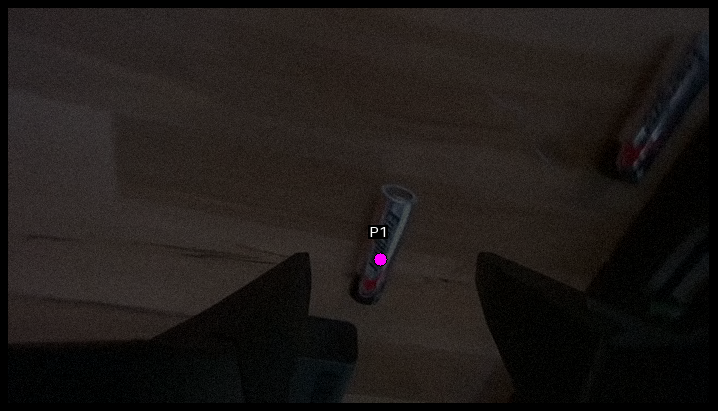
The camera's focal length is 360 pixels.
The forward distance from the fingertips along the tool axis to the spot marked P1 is 3.2 cm.
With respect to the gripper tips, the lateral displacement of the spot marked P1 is 0.5 cm left.
